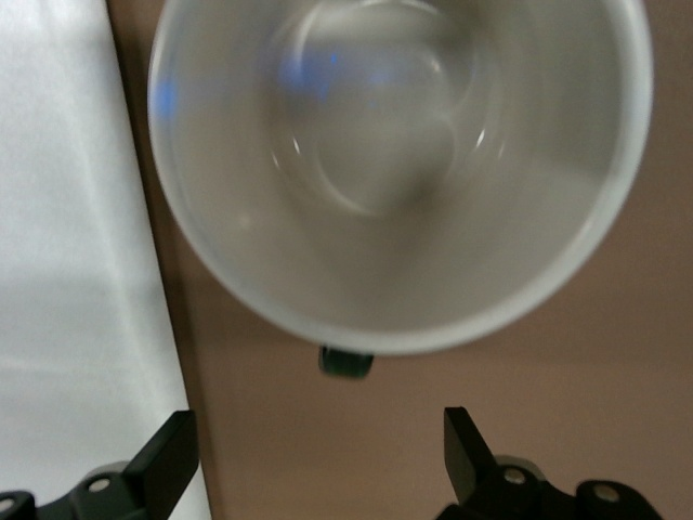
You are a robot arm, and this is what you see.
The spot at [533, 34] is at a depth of 0.145 metres.
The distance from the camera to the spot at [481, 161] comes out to 0.164 metres.
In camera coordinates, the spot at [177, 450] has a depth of 0.132 metres.
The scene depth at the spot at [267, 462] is 0.252 metres.
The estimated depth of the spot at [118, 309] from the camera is 0.211 metres.
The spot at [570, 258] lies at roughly 0.103 metres from the camera.
